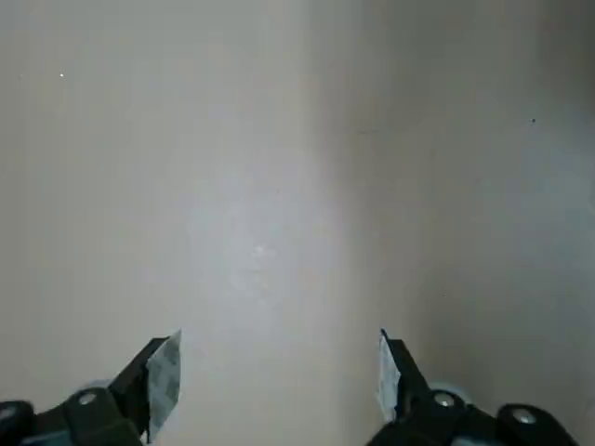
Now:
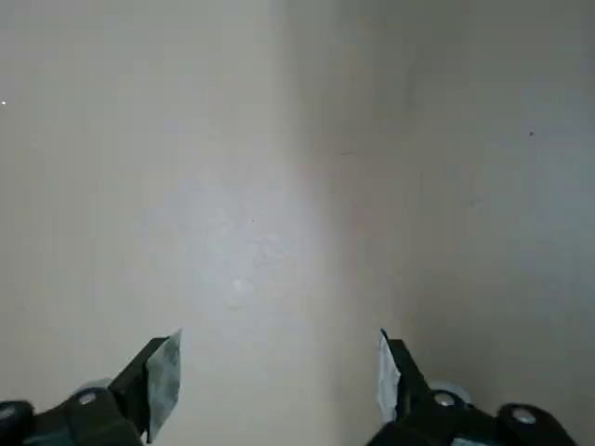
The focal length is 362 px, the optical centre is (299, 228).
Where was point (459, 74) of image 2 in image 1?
[470, 64]
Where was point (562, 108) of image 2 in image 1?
[562, 97]
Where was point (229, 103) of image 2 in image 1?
[261, 82]
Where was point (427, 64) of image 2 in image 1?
[441, 53]
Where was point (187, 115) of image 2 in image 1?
[223, 92]
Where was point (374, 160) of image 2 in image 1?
[389, 139]
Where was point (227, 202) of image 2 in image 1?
[254, 172]
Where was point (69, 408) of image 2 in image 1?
on the gripper
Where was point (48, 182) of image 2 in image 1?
[93, 149]
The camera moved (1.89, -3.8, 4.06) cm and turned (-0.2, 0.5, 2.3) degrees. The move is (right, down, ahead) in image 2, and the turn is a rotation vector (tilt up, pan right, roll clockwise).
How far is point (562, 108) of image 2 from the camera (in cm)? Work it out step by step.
In image 1: (562, 97)
Lens distortion: small
With the camera's turn undone = (562, 97) rotated by (0.2, -0.5, -2.3) degrees = (552, 86)
Disparity in y = 86 - 108 = -22 px
Pixels from centre = 86 - 228 = -142 px
Depth = (focal length * move down - pixels from centre * move ahead) / disparity = (362 * (-3.8) - (-142) * 4.06) / (-22) = (-1375.6 - (-576.52)) / (-22) = -799.08 / (-22) = 36.3 cm
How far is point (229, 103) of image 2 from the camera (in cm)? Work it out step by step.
In image 1: (261, 82)
Lens distortion: small
With the camera's turn undone = (261, 82) rotated by (0.2, -0.5, -2.3) degrees = (252, 82)
Disparity in x = 252 - 229 = 23 px
Pixels from centre = 252 - 299 = -47 px
Depth = (focal length * move right - pixels from centre * move ahead) / disparity = (362 * 1.89 - (-47) * 4.06) / 23 = (684.18 - (-190.82)) / 23 = 875 / 23 = 38.0 cm
